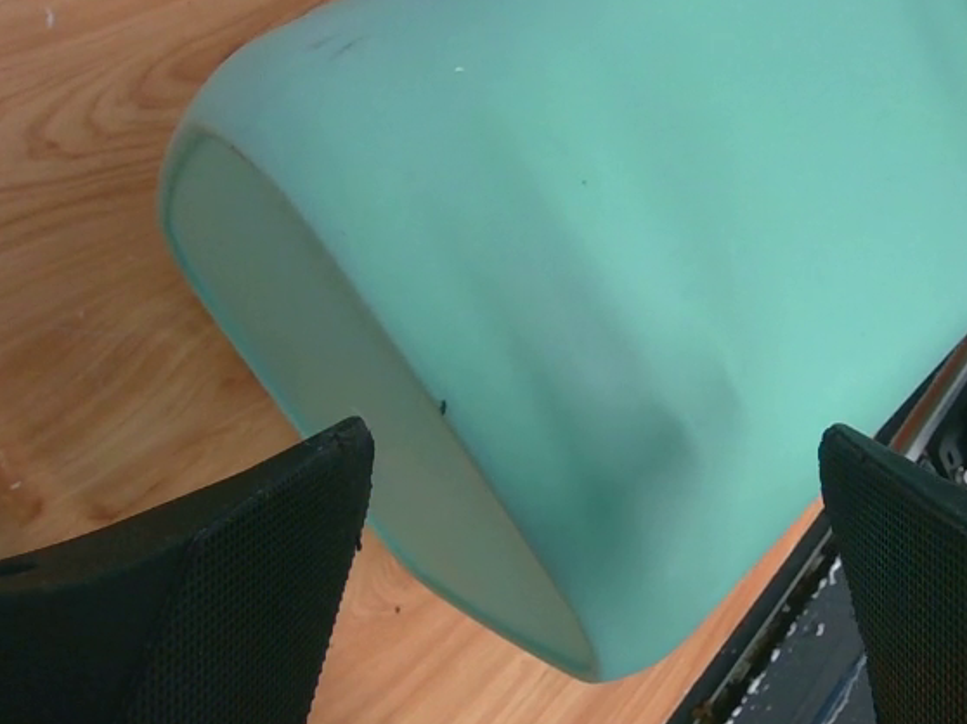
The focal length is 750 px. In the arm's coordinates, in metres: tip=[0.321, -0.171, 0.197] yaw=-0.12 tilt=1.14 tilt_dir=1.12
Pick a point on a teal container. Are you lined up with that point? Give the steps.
Teal container: pixel (616, 193)
Where the gripper would land if it went straight down: (585, 431)
Gap right in the picture ≈ 0.003 m
Gap up in the picture ≈ 0.050 m
Picture right, in the arm's axes = (cos(yaw), sin(yaw)) = (cos(-0.12), sin(-0.12)) = (0.993, -0.120)
Picture up, in the arm's axes = (-sin(yaw), cos(yaw)) = (0.120, 0.993)
Move = gap right × picture right + gap up × picture up = 0.003 × (0.993, -0.120) + 0.050 × (0.120, 0.993) = (0.009, 0.049) m
Goal = tip + move = (0.321, -0.171) + (0.009, 0.049) = (0.330, -0.122) m
Distance to move = √(0.009² + 0.049²) = 0.050 m
Lined up (within 0.02 m)? 0.050 ≥ 0.02, so no
